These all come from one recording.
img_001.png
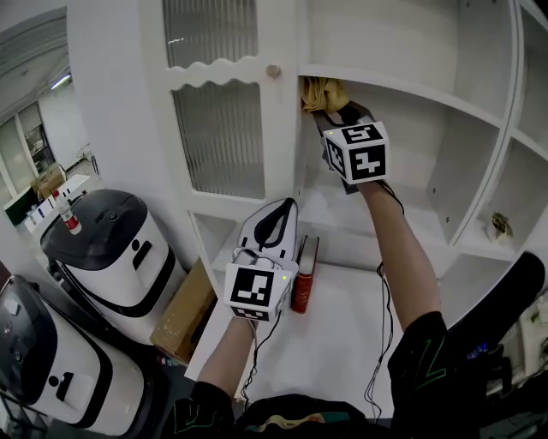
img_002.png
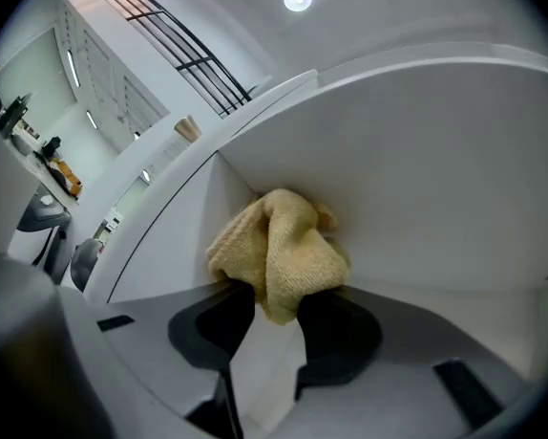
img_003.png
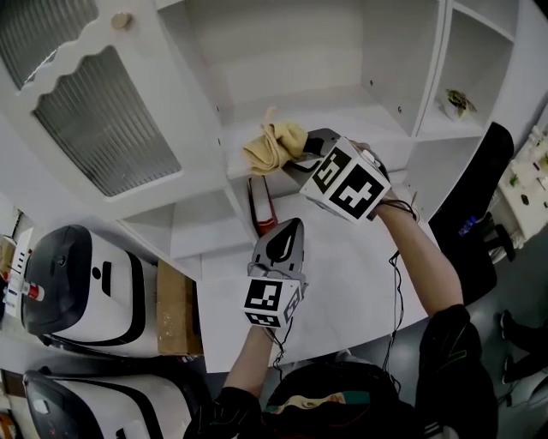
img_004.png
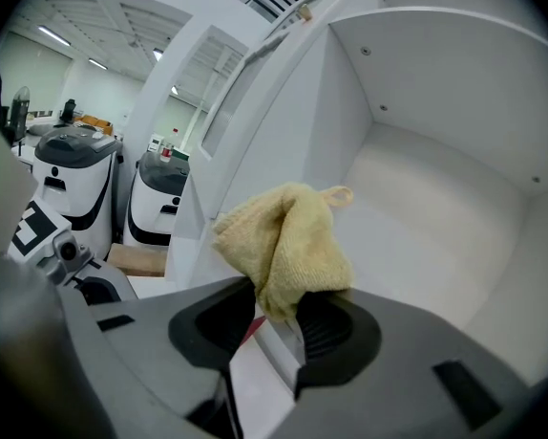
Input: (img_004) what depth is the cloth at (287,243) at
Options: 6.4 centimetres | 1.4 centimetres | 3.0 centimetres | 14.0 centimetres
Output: 6.4 centimetres
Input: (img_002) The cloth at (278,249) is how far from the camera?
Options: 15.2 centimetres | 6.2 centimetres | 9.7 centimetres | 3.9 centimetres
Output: 6.2 centimetres
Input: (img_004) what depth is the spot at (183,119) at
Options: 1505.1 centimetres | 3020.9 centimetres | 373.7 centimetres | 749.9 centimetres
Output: 373.7 centimetres
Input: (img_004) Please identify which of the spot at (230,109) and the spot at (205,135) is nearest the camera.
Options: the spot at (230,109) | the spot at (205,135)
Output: the spot at (230,109)
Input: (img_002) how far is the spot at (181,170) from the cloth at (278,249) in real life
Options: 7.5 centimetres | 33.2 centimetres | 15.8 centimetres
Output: 7.5 centimetres
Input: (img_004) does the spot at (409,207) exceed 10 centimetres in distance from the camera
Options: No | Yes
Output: Yes
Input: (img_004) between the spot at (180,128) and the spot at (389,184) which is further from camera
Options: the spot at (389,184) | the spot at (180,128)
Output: the spot at (180,128)
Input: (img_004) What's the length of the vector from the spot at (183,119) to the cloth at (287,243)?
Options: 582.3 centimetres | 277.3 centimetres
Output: 582.3 centimetres
